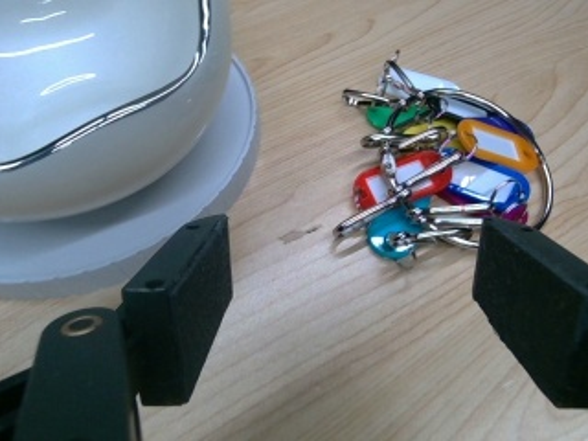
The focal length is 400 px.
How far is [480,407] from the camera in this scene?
0.14 m

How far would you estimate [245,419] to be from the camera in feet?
0.45

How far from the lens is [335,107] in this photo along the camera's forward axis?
0.712 ft

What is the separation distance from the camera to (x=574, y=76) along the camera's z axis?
0.23m

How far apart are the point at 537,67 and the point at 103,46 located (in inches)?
9.56

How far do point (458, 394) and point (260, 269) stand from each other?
89 mm

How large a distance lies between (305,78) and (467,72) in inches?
3.83

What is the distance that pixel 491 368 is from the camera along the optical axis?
5.66 inches

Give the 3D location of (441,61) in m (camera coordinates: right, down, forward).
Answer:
(0.090, -0.097, 0.238)

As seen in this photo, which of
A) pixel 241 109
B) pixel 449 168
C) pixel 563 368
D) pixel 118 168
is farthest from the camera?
pixel 241 109

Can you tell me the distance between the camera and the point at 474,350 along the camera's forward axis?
148 mm

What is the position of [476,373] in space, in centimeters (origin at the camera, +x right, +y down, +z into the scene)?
(6.8, 5.7, 14.3)

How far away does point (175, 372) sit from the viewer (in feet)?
0.24

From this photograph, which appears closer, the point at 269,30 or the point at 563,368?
the point at 563,368

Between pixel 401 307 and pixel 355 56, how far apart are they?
0.16 metres

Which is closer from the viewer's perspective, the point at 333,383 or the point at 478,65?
the point at 333,383

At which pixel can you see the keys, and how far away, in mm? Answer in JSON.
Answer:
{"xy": [441, 184], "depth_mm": 176}

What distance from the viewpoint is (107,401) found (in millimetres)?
52
